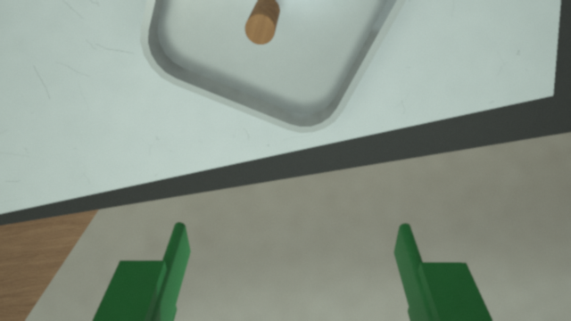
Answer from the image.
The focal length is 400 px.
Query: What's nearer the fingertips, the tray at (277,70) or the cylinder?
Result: the cylinder
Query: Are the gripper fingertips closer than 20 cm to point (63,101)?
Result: nope
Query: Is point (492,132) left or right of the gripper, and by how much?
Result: right by 19.9 cm
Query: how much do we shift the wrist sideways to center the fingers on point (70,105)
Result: left by 22.2 cm
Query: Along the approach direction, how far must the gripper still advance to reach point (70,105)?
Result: ~25.2 cm
